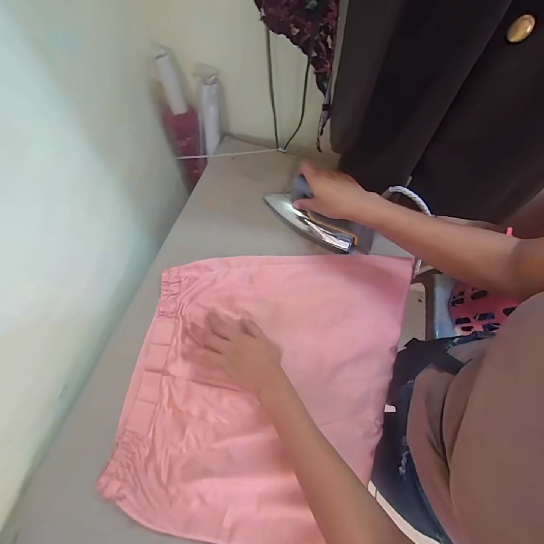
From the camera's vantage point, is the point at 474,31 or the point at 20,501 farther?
the point at 20,501

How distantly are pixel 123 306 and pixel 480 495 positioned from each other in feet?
1.83

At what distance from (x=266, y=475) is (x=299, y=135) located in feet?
2.13

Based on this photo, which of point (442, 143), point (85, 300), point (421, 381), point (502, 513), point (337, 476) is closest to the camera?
point (502, 513)

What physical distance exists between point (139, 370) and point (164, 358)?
0.140ft

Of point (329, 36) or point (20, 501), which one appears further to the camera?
point (20, 501)

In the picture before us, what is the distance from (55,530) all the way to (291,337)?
0.47 meters

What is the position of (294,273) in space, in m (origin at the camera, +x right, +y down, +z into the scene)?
(0.042, 0.002, 0.489)

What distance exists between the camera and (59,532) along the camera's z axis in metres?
0.41

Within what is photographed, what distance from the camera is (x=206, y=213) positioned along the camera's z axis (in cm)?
53.0

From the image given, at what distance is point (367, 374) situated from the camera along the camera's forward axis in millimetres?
436

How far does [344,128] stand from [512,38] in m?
0.19

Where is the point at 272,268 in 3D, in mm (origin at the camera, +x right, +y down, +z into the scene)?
(2, -6, 491)

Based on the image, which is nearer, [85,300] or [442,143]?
[442,143]

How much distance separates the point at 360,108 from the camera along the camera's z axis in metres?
0.35

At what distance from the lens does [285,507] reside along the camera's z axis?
14.68 inches

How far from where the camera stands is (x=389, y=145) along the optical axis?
390 millimetres

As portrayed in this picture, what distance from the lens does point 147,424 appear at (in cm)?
41.8

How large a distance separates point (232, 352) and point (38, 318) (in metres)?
0.33

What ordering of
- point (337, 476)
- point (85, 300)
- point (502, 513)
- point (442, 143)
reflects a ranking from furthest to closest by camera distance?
point (85, 300) > point (442, 143) > point (337, 476) > point (502, 513)

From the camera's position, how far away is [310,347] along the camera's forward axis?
0.44m

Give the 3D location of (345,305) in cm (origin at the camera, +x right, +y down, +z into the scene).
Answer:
(13.1, 6.0, 46.6)

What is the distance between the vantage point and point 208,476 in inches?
14.88
